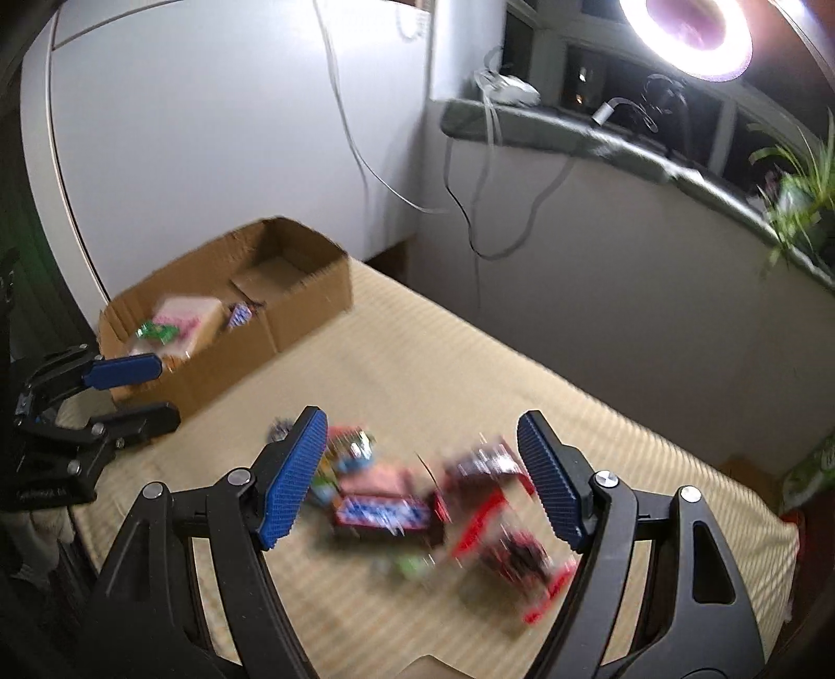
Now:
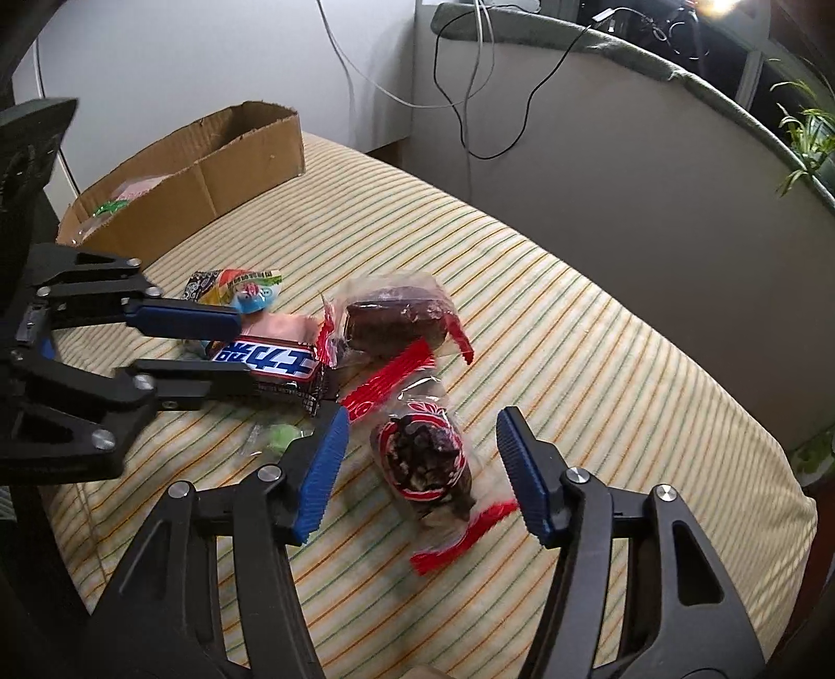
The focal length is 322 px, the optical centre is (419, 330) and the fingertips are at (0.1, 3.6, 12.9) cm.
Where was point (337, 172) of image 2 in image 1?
[384, 310]
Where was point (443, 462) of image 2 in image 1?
[522, 548]
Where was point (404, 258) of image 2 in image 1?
[467, 410]
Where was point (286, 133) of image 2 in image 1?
[340, 277]
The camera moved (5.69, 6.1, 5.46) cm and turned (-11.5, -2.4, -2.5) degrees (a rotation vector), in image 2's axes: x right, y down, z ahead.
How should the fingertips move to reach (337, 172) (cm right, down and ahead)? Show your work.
Match in image 1: (384, 310)
Lens distortion: too large to triangulate
Estimated depth ≈ 27.2 cm
Right of the camera ≈ -7.8 cm
Down from the camera ≈ -15.0 cm
Offset = (right, down, depth) - fingertips = (-7.8, -15.0, 27.2) - (0.1, 3.6, 12.9) = (-7.9, -18.6, 14.3) cm
Is that point where the fingertips would close? no
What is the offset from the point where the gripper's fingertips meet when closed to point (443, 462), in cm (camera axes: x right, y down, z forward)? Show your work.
Match in image 1: (522, 548)
Lens distortion: too large to triangulate
Estimated depth ≈ 10.7 cm
Right of the camera ≈ 0.8 cm
Down from the camera ≈ 4.6 cm
Offset = (right, down, depth) - fingertips = (0.8, 4.6, 10.7) - (0.1, 3.6, 12.9) = (0.7, 1.0, -2.2) cm
Is that point where the fingertips would close? yes
